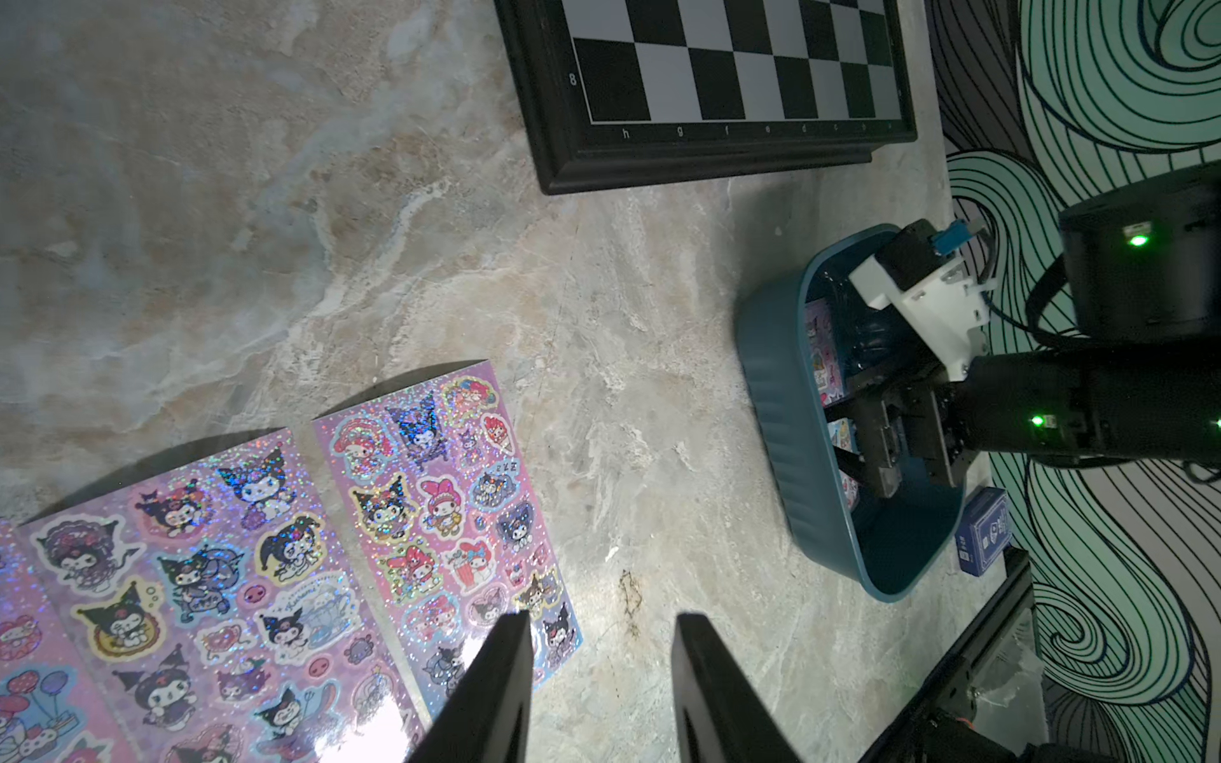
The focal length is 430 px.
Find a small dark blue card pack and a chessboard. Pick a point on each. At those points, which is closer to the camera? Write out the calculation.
Small dark blue card pack: pixel (985, 534), depth ≈ 48.3 cm
Chessboard: pixel (713, 79), depth ≈ 26.7 cm
Depths: 26.7 < 48.3
Closer: chessboard
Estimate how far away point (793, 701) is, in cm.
35.2
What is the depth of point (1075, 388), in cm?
23.3
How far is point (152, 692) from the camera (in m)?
0.171
